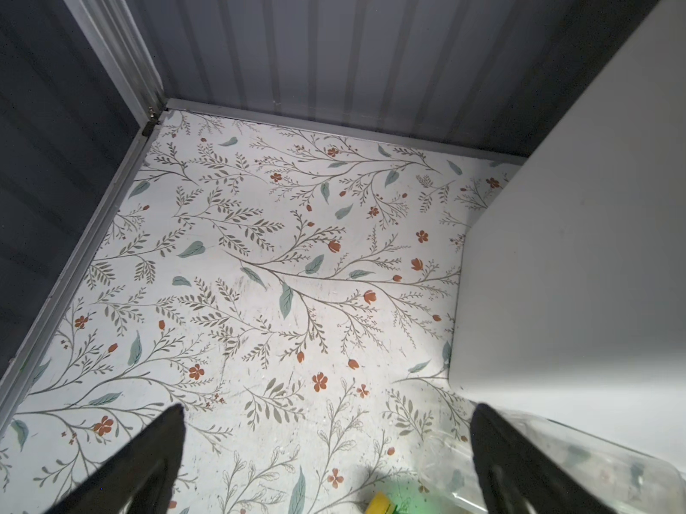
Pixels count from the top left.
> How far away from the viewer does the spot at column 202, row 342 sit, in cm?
30.0 centimeters
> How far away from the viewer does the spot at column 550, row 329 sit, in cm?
18.9 centimeters
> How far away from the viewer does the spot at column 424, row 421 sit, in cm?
29.7 centimeters
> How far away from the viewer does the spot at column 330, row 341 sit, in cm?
31.7 centimeters
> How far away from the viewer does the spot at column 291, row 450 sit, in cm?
27.1 centimeters
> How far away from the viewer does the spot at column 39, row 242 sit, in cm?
32.5 centimeters
